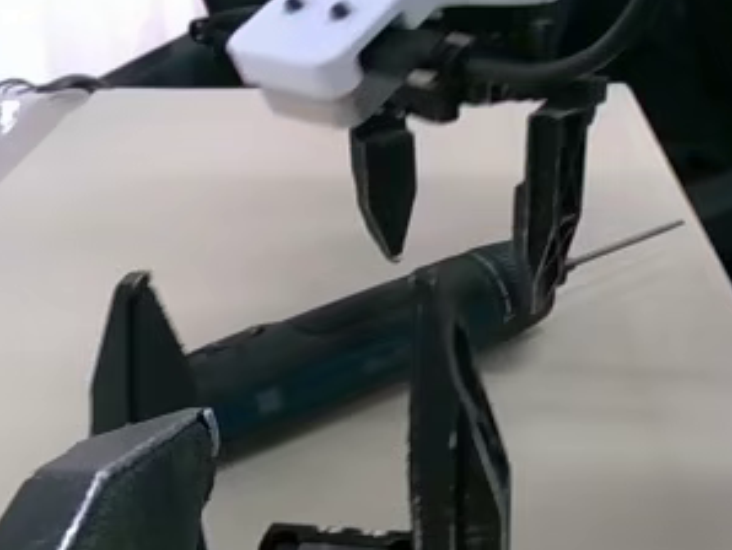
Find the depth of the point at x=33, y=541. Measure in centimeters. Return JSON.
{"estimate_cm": 7.1}
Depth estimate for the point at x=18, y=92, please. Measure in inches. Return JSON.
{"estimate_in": 30.7}
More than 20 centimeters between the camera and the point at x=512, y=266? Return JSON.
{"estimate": true}
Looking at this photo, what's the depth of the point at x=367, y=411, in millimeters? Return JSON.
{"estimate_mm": 367}
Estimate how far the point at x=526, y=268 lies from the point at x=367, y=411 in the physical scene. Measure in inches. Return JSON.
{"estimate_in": 3.2}
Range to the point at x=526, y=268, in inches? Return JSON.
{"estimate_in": 14.5}
